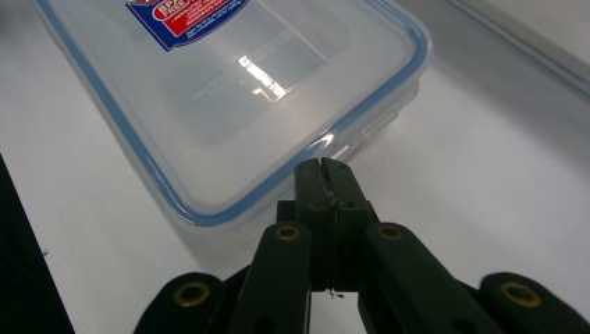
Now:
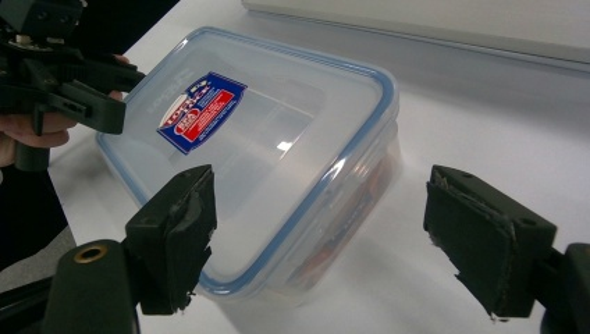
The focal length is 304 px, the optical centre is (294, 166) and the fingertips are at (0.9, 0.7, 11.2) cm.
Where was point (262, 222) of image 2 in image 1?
[250, 163]
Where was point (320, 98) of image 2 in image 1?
[342, 36]
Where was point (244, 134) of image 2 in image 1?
[240, 53]
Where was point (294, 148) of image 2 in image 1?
[296, 90]
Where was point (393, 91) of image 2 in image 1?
[426, 52]
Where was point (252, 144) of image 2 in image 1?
[249, 68]
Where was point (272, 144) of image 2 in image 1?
[272, 77]
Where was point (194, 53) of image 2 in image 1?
out of view
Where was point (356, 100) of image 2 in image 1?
[382, 52]
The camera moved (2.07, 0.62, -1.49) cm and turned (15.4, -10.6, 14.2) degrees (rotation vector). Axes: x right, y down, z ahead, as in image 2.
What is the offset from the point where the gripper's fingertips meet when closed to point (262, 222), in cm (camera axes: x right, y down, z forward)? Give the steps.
Same point in image 1: (250, 163)
Lens distortion: small
Corrected for the turn = (250, 163) rotated by (-15.4, 10.6, -14.2) degrees = (317, 250)
Disparity in x = 317 − 262 = 55 px
Pixels from centre = 317 − 294 = 23 px
Depth = (focal length × move right − pixels from centre × move ahead) / disparity = (304 × 2.07 − 23 × (-1.49)) / 55 = (629.28 − (-34.27)) / 55 = 663.55 / 55 = 12.1 cm
Right of the camera = (x − centre x) × depth / focal length = (262 − 294) × 12.1 / 304 = -1.3 cm
Down from the camera = (y − centre y) × depth / focal length = (222 − 166) × 12.1 / 304 = 2.2 cm
From the fingertips = (right, down, depth) − fingertips = (-1.3, 2.2, 12.1) − (0.9, 0.7, 11.2) = (-2.2, 1.5, 0.9) cm
Between the fingers? maybe
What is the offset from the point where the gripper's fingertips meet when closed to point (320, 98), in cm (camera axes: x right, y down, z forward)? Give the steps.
Same point in image 1: (342, 36)
Lens distortion: small
Corrected for the turn = (342, 36) rotated by (-15.4, 10.6, -14.2) degrees = (373, 107)
Disparity in x = 373 − 320 = 53 px
Pixels from centre = 373 − 294 = 79 px
Depth = (focal length × move right − pixels from centre × move ahead) / disparity = (304 × 2.07 − 79 × (-1.49)) / 53 = (629.28 − (-117.71)) / 53 = 746.99 / 53 = 14.1 cm
Right of the camera = (x − centre x) × depth / focal length = (320 − 294) × 14.1 / 304 = 1.2 cm
Down from the camera = (y − centre y) × depth / focal length = (98 − 166) × 14.1 / 304 = -3.2 cm
From the fingertips = (right, down, depth) − fingertips = (1.2, -3.2, 14.1) − (0.9, 0.7, 11.2) = (0.3, -3.9, 2.9) cm
Between the fingers? no
